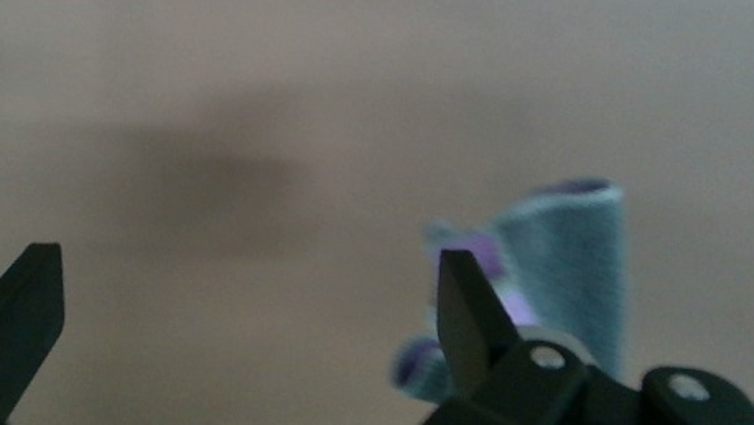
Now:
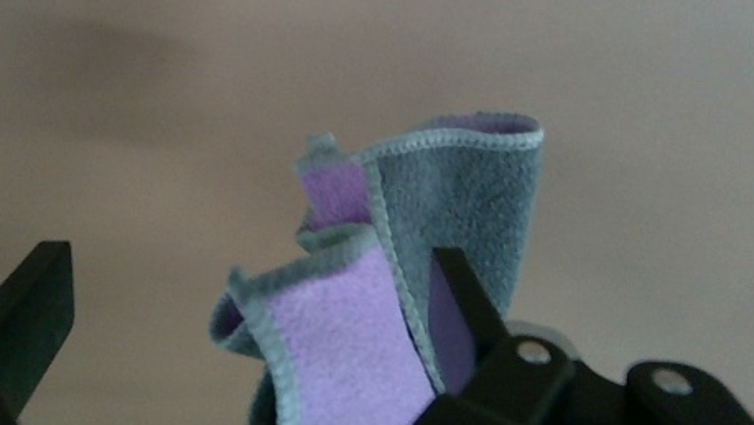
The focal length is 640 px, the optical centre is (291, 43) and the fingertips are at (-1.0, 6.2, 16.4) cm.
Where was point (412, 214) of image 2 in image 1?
[533, 265]
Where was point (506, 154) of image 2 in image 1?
[594, 209]
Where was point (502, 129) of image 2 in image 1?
[585, 189]
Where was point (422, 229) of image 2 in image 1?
[542, 275]
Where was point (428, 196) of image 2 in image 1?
[542, 249]
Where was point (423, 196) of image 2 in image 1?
[539, 249]
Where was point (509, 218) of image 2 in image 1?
[607, 257]
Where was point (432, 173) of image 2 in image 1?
[541, 231]
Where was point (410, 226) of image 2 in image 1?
[535, 274]
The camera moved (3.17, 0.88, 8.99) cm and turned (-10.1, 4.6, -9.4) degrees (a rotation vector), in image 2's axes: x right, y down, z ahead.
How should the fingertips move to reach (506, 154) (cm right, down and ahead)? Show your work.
Match in image 1: (594, 209)
Lens distortion: small, but there's too little parallax to triangulate reliably
Depth by eye ≈ 19.2 cm
Right of the camera = (x − centre x) × depth / focal length = (506 − 291) × 19.2 / 640 = 6.5 cm
Down from the camera = (y − centre y) × depth / focal length = (154 − 43) × 19.2 / 640 = 3.3 cm
Offset = (right, down, depth) − fingertips = (6.5, 3.3, 19.2) − (-1.0, 6.2, 16.4) = (7.5, -2.9, 2.8) cm
Between the fingers? no
